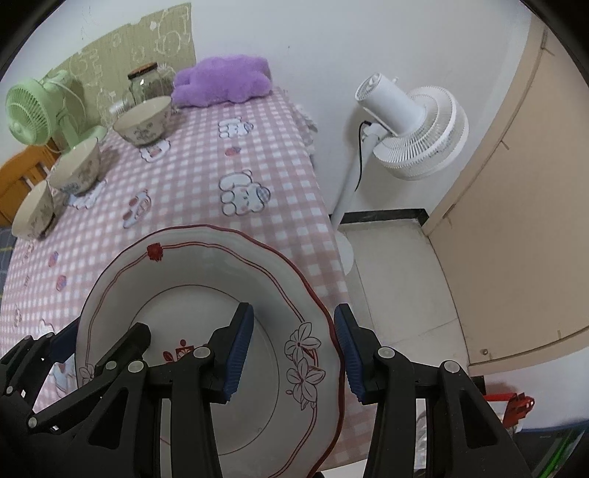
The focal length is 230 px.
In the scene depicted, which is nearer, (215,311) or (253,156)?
(215,311)

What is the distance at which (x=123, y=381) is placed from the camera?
5.3 centimetres

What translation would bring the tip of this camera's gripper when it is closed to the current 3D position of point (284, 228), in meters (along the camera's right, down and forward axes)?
(-0.011, -0.063, 0.120)

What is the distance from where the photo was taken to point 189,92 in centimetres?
36.2

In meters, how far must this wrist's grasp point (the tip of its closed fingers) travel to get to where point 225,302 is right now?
0.042

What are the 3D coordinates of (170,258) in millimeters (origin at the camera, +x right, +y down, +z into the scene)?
(-77, 4, 128)

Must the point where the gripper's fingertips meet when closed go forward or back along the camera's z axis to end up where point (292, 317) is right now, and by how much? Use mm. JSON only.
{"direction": "back", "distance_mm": 21}

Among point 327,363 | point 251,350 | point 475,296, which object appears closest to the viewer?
point 327,363

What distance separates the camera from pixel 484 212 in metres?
0.689

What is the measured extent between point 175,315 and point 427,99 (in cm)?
62.4

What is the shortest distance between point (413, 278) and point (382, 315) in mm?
266

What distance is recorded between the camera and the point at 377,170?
815 millimetres

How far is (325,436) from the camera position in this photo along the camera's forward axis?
0.252 ft

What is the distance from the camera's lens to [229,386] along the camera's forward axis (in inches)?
2.66

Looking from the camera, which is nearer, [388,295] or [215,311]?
[215,311]

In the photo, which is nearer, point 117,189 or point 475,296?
point 117,189

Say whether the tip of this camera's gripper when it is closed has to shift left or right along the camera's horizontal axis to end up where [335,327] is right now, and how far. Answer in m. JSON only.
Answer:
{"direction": "right", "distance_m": 0.020}

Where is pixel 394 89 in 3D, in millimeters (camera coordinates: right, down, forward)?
(214, -345, 352)

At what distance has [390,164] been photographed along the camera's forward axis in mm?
467

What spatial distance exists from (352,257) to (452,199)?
1.901ft

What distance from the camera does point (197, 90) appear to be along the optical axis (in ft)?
1.179

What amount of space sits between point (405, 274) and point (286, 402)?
1.082m

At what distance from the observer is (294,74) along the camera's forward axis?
0.447m

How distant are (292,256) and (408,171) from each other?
37.9 cm

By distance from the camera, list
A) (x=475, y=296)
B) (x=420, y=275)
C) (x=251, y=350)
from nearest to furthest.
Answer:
(x=251, y=350)
(x=475, y=296)
(x=420, y=275)

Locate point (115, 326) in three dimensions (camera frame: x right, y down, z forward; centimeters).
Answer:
(-12.1, 5.1, 11.4)

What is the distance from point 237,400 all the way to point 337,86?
2.222 feet
